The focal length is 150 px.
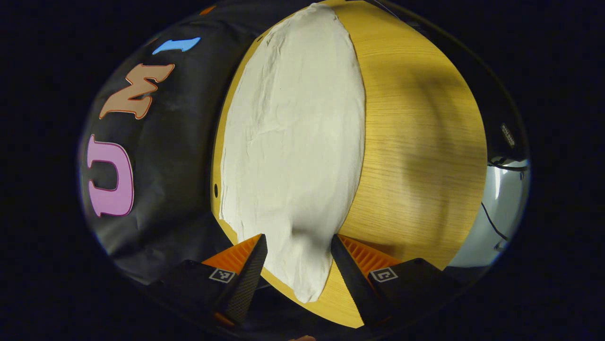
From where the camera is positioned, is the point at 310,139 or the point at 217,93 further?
the point at 217,93

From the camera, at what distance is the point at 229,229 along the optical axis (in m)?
0.367

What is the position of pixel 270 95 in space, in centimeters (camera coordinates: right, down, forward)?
(-5.2, -14.7, 21.6)

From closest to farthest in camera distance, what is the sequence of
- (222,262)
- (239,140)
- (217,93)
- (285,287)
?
(222,262)
(285,287)
(239,140)
(217,93)

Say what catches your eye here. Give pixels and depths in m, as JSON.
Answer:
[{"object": "table", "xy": [416, 142], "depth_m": 0.083}, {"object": "small square black-and-white marker", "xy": [221, 275], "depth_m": 0.056}]

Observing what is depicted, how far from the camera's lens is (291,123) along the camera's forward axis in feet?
0.570

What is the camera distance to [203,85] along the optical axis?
416 mm

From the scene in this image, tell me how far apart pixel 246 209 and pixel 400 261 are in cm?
25.5

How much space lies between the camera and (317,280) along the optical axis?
13.7 cm

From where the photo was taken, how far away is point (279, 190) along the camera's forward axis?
18.8cm

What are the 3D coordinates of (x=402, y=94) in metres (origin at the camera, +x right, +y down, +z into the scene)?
(0.080, -0.071, 0.084)

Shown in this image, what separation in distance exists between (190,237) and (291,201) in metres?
0.554

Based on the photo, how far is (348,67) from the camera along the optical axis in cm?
11.4

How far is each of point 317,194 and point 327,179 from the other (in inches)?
0.81

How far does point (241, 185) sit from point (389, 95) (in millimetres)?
280

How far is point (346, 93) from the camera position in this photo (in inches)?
4.72

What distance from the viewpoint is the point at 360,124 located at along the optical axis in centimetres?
11.4

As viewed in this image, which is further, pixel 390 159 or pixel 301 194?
pixel 301 194
